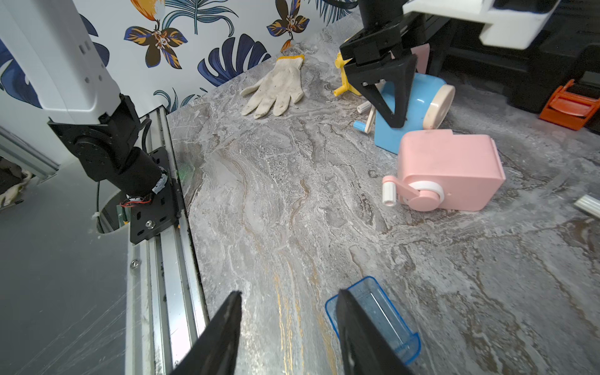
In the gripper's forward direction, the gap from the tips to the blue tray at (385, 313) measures 2 in.
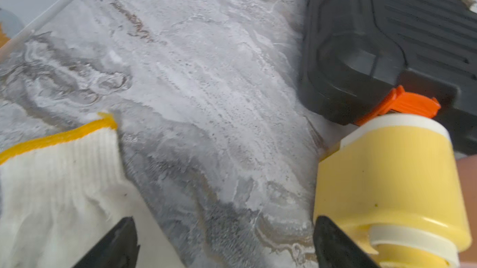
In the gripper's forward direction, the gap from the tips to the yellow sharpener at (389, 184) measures 1 in.
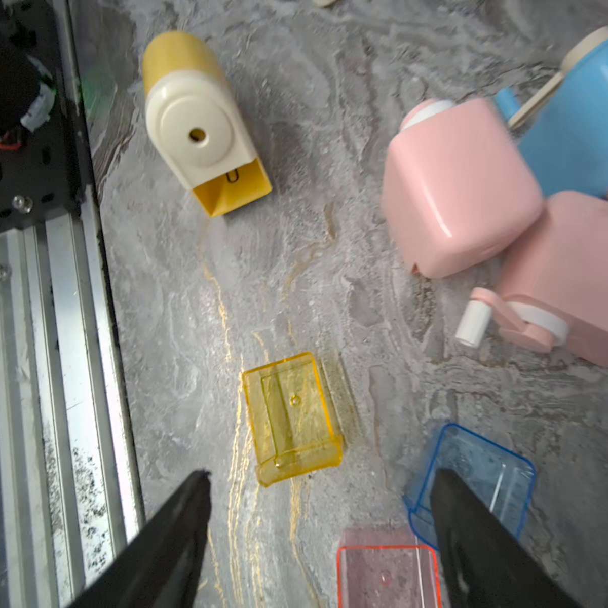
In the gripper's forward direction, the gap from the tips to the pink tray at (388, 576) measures 2 in.
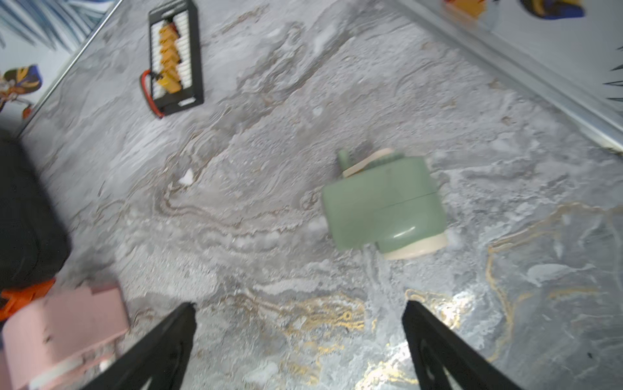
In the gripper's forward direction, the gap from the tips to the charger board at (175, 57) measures 10 in.
